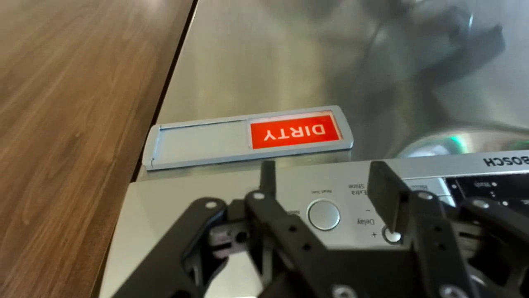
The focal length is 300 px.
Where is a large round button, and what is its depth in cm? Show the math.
Location: (324, 215)
Endpoints: (308, 215), (339, 215)
Apparent size = 339 - 308 = 31 px
True size ~ 2.1 cm
Depth = focal length * true size / apparent size = 300 * 2.1 / 31 = 20.3 cm
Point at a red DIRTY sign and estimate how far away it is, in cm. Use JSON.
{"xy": [296, 132], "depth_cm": 26.7}
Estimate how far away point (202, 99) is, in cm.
32.1
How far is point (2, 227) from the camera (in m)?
0.238
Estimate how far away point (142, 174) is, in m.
0.248
